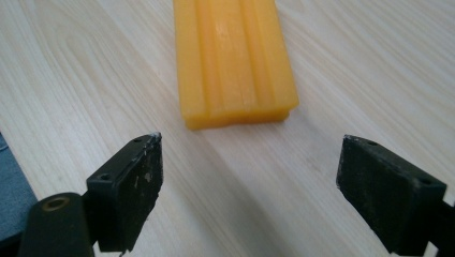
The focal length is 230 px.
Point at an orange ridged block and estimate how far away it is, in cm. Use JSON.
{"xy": [237, 87], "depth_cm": 14.7}
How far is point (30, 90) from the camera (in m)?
0.17
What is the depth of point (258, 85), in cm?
14.8
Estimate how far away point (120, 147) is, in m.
0.16
